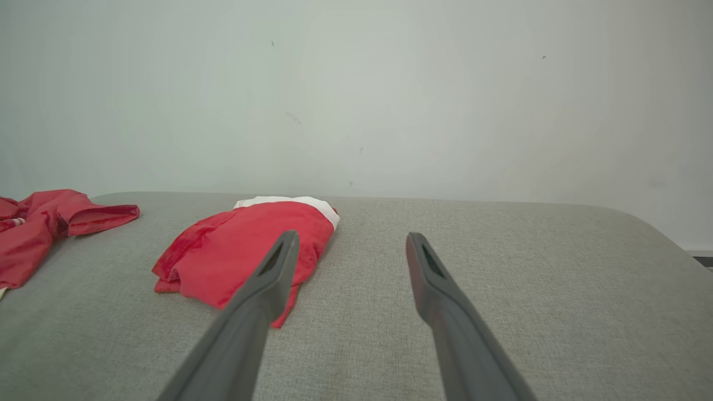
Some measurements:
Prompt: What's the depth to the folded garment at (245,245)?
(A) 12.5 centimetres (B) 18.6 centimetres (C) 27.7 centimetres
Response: (C) 27.7 centimetres

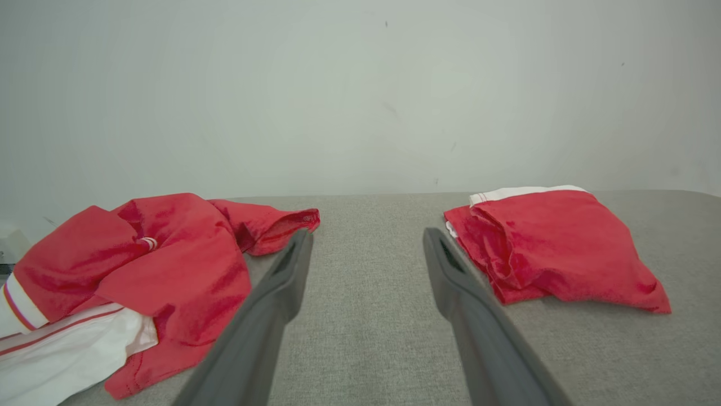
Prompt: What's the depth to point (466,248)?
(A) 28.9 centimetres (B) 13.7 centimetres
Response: (A) 28.9 centimetres

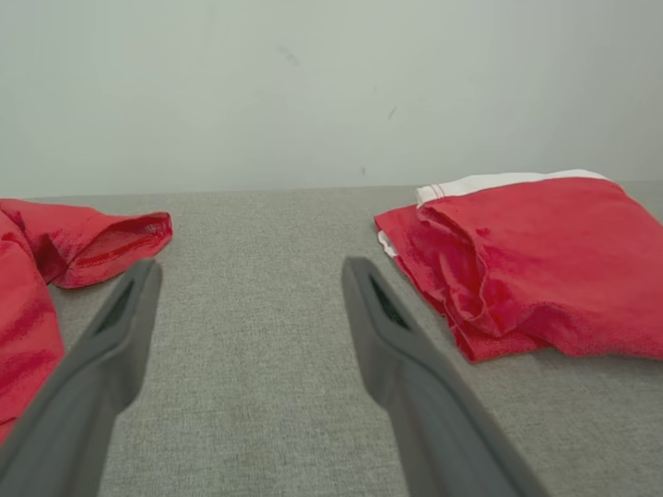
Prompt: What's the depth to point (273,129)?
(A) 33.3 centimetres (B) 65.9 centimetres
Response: (B) 65.9 centimetres

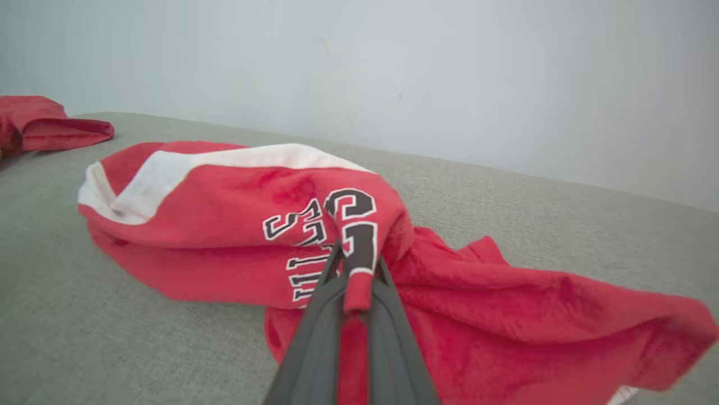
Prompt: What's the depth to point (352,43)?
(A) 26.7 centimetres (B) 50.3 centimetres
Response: (B) 50.3 centimetres

